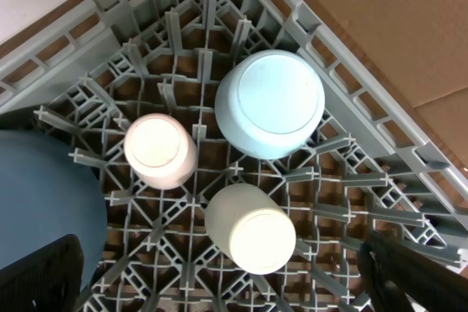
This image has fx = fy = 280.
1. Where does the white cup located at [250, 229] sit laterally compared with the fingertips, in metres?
0.027m to the right to line up with the white cup located at [250, 229].
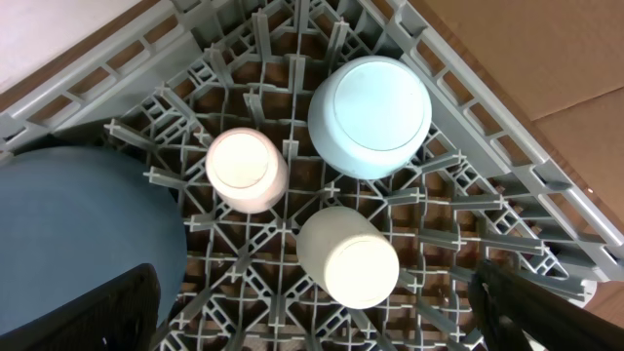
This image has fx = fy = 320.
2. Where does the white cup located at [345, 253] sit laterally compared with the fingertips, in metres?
0.025m to the right to line up with the white cup located at [345, 253].
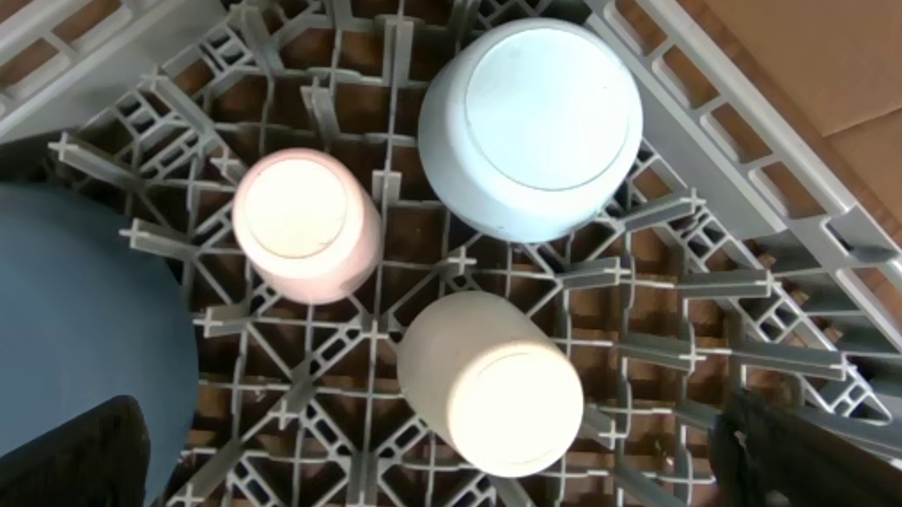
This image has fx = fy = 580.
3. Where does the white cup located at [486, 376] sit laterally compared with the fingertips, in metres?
0.025m to the right to line up with the white cup located at [486, 376].
